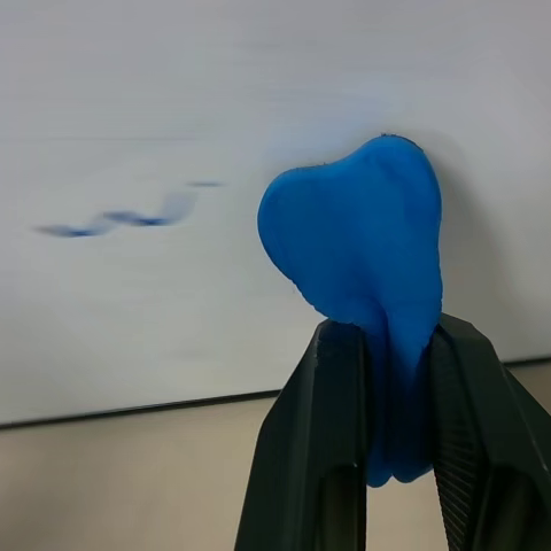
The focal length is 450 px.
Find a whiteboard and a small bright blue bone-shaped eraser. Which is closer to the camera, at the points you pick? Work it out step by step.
Whiteboard: at (537, 235), depth ≈ 11.2 cm
Small bright blue bone-shaped eraser: at (348, 226), depth ≈ 8.6 cm
Compare the depths: 8.6 < 11.2
Answer: small bright blue bone-shaped eraser
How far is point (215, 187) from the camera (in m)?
0.10
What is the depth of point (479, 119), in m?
0.09
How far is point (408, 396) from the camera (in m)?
0.08
